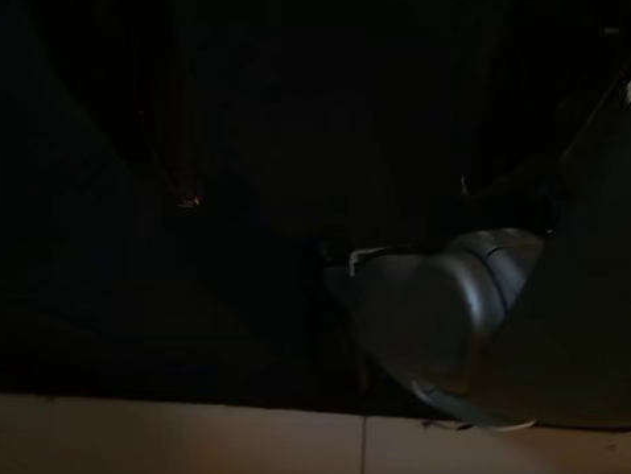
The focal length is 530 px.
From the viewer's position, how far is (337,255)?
1.946 feet

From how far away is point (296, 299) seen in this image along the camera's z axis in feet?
1.912

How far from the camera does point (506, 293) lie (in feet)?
0.754

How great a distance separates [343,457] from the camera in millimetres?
571

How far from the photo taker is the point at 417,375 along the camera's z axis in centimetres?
29.0

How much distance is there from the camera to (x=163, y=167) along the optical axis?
0.085 meters

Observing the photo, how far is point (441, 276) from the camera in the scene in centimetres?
25.5

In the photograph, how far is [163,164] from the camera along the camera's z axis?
0.085 meters

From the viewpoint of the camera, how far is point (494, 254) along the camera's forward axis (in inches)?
9.54

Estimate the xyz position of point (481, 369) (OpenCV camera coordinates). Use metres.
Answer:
(0.075, 0.060, 0.239)
